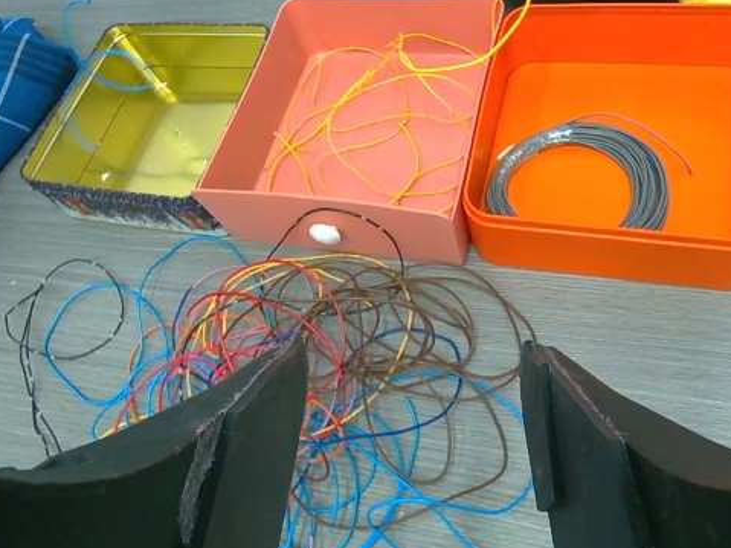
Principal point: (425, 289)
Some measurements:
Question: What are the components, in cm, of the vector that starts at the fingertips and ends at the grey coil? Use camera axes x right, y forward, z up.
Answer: (14.9, 24.1, 7.0)

